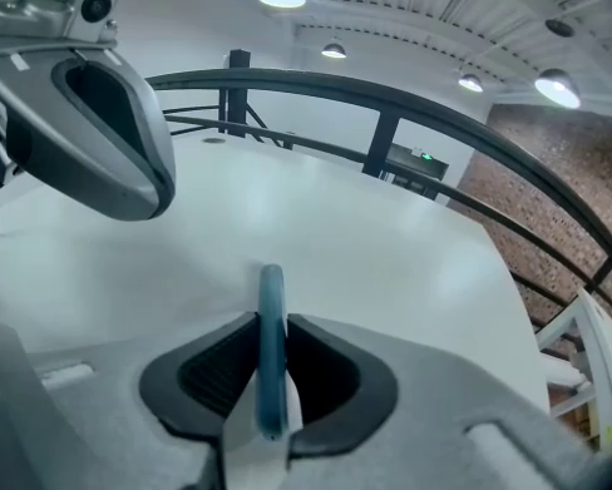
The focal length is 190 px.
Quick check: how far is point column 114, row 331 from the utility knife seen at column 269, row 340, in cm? 10.9 centimetres
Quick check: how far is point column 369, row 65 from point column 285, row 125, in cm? 238.4 centimetres
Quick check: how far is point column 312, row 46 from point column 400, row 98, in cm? 465.1 centimetres
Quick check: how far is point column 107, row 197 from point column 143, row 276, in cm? 10.6 centimetres
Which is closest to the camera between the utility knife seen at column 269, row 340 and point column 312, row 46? the utility knife seen at column 269, row 340
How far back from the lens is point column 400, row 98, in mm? 417 millimetres
